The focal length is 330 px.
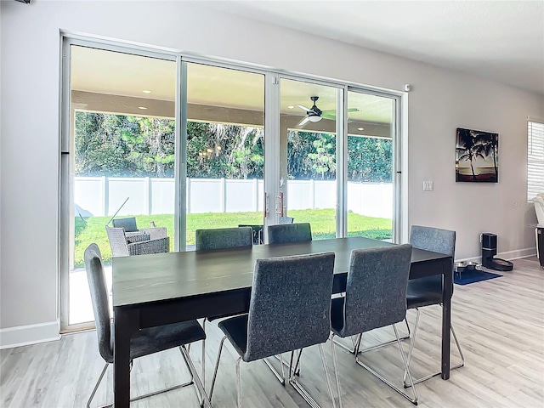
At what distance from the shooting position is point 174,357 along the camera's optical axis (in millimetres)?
2348

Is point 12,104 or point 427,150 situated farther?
point 427,150

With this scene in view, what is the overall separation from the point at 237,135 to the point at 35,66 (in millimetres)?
1740

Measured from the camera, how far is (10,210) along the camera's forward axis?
2461mm

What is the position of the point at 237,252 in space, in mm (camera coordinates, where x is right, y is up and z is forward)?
(-231, -328, 2201)

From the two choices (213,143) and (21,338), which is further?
(213,143)

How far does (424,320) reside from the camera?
3002 mm

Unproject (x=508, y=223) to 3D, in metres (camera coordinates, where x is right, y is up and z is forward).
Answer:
(3.98, -0.32, 5.52)

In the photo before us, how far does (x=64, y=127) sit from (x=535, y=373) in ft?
12.7

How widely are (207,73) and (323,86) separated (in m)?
1.37

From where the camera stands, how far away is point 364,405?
1794 mm

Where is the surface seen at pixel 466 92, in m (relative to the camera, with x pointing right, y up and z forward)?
(2.90, 1.67, 4.89)

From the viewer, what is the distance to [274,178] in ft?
11.6

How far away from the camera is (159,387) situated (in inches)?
78.0

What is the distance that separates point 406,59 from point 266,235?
2.98 metres

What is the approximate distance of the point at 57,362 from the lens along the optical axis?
2.24 m

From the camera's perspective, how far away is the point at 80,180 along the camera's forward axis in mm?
2791

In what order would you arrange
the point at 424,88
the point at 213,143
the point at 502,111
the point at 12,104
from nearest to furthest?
the point at 12,104, the point at 213,143, the point at 424,88, the point at 502,111

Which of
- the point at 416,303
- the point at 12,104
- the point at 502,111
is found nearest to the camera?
the point at 416,303

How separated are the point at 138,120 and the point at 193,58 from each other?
2.63 feet

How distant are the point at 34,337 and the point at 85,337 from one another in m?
0.35

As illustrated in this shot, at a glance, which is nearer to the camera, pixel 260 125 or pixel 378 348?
pixel 378 348

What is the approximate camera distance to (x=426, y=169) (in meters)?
4.52
